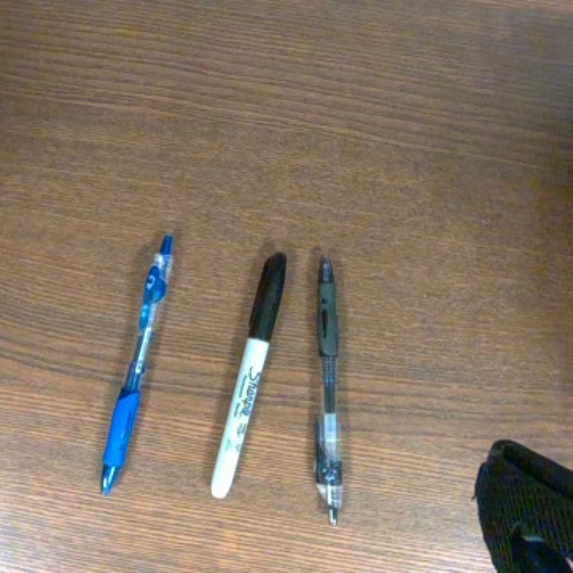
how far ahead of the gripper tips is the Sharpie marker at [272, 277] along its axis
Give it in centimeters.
About 19.0 centimeters.
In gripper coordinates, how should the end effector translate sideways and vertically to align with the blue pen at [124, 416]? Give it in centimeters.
Move the gripper 5.9 centimeters left and 11.1 centimeters down.
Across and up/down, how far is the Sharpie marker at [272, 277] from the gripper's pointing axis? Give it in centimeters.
It's 2.0 centimeters right and 5.0 centimeters down.
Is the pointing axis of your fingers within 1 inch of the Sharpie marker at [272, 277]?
No
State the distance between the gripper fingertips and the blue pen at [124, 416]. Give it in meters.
Estimated at 0.193 meters.
